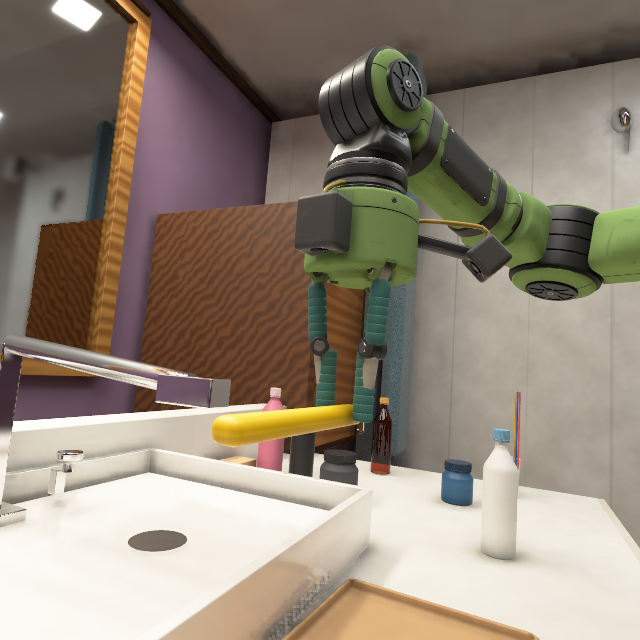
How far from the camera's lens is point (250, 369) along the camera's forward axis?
1554mm

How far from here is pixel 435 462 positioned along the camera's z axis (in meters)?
1.976

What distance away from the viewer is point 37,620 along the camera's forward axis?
0.380 m

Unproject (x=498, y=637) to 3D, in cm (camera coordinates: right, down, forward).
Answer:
(19.1, 34.0, 48.4)

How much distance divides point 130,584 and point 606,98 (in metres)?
2.327

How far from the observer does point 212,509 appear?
0.698 meters

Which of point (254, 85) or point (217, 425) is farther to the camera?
point (254, 85)

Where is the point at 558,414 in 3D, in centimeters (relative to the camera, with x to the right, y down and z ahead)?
(95.6, 37.9, 181.1)

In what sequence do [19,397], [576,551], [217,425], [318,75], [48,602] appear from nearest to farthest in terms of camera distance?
[217,425] → [48,602] → [576,551] → [19,397] → [318,75]

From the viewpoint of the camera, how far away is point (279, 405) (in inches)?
46.05

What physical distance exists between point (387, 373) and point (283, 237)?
0.644 meters

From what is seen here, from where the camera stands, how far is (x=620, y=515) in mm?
1686

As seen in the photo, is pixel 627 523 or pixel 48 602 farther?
pixel 627 523

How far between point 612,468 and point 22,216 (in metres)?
2.201

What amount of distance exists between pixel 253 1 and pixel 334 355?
2088 mm

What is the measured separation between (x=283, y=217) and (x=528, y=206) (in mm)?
1212

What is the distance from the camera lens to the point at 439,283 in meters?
2.070

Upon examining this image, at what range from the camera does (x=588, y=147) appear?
6.212 ft

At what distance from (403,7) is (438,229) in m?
0.922

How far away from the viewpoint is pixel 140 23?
1686mm

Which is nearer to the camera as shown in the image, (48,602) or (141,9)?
(48,602)

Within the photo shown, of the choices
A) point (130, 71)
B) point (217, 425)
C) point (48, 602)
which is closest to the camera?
point (217, 425)

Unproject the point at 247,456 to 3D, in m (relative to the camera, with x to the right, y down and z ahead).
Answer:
(-0.204, 0.385, 1.273)
